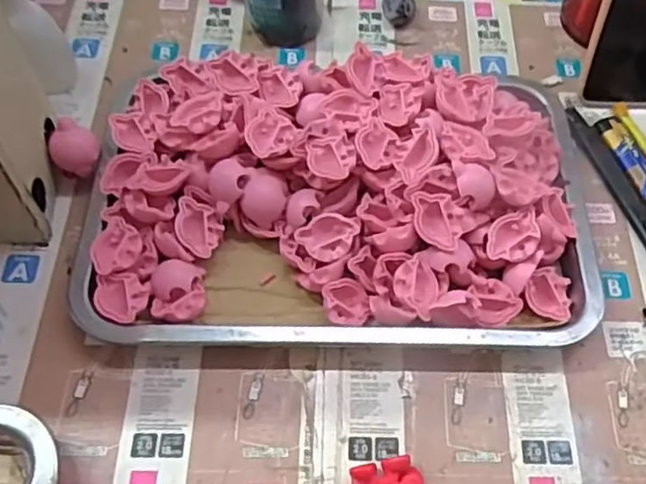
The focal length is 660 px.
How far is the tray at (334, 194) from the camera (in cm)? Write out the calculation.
Endpoints: (71, 268), (600, 274)
True size ≈ 33.2 cm
Size in the image = sqrt((600 - 71)^2 + (274 - 268)^2) = 529 px
Depth = focal length * true size / size in the image = 660 * 33.2 / 529 = 41.4 cm
